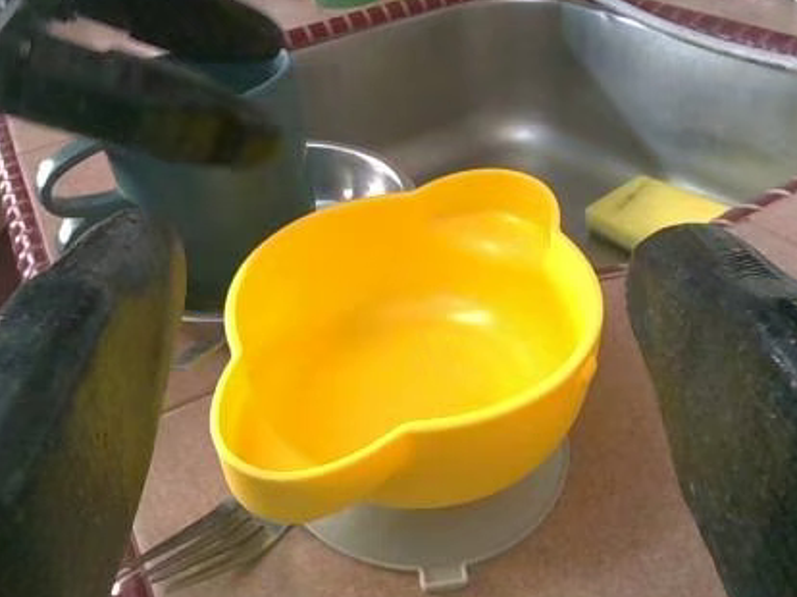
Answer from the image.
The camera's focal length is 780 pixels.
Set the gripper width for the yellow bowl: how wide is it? 10.8 centimetres.
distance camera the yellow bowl 26.3 centimetres.
